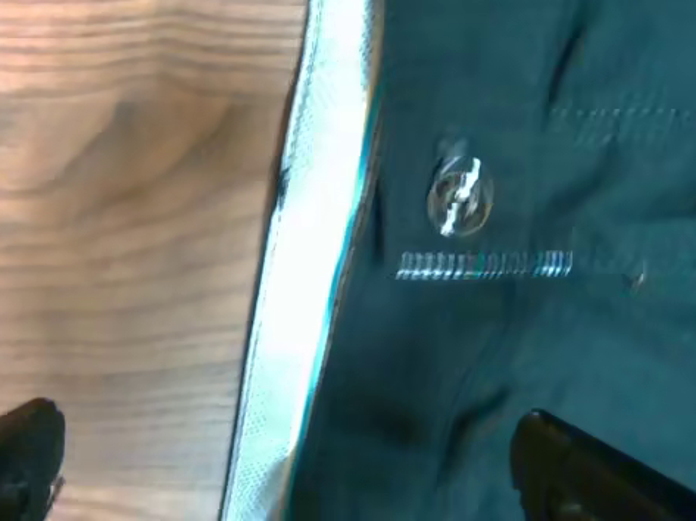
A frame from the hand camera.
> Range to the button located at [461, 189] (mm)?
135
> Is the button located at [461, 189] more than 39 mm in width?
No.
